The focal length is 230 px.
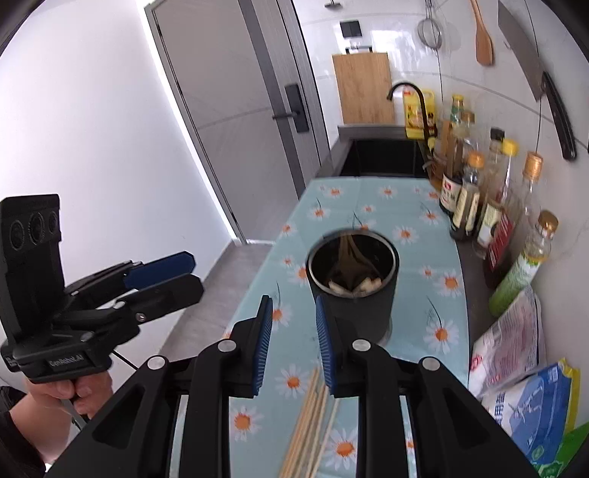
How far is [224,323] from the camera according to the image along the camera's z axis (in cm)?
145.3

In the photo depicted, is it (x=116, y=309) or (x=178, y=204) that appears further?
(x=178, y=204)

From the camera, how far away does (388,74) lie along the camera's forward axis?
780 mm

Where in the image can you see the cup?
(352, 285)

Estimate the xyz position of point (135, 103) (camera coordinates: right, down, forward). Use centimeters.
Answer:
(-96.0, -83.6, 99.0)

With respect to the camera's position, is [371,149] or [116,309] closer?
[116,309]

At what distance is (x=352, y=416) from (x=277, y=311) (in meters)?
0.230

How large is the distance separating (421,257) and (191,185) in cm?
156.0

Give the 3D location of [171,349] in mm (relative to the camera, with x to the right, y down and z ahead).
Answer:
(-870, 774, 1346)

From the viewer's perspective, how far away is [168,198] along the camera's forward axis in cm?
137.9

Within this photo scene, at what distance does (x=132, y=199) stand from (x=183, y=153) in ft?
1.648

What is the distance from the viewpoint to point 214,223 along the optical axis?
70.71 inches

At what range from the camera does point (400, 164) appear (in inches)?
39.15

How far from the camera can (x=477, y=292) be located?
323mm

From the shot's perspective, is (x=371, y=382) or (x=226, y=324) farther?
(x=226, y=324)

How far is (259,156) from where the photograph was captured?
138.0 centimetres

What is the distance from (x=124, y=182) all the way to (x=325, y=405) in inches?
55.97

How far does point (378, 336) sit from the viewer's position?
29.7cm
